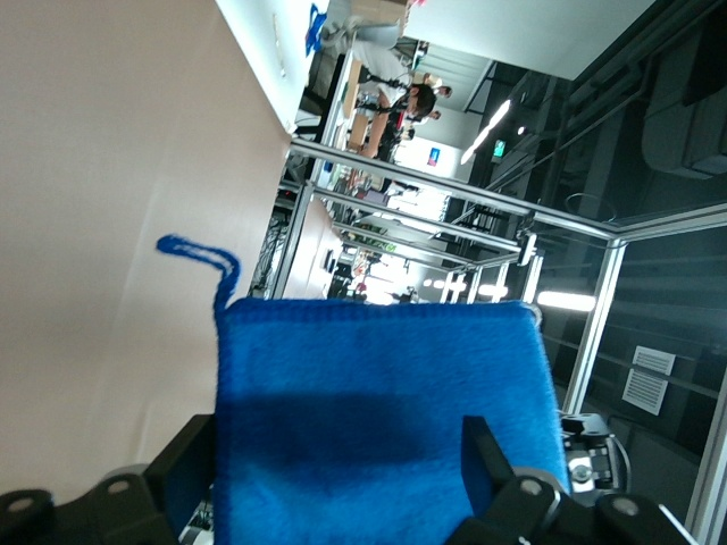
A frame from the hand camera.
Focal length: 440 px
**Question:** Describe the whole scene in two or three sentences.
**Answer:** A blue cloth with a loop of cord at one corner is held up between black gripper jaws, next to a plain pale surface. Behind it are metal frames, work tables and people in a large room with a dark ceiling and bright strip lights. The view is turned sideways, so the people and furniture appear tilted.

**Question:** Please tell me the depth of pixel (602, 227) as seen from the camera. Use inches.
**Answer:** 53.9 in

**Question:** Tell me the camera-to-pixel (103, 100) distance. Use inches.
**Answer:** 22.1 in

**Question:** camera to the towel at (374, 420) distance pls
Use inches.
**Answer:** 6.0 in

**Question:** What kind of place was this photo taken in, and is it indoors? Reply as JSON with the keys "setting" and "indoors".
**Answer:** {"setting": "workshop or lab", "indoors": true}

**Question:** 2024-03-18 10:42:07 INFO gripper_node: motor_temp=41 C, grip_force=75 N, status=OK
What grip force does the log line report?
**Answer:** The log line reports a grip force of 75 N.

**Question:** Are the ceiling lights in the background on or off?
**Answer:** The ceiling lights are on.

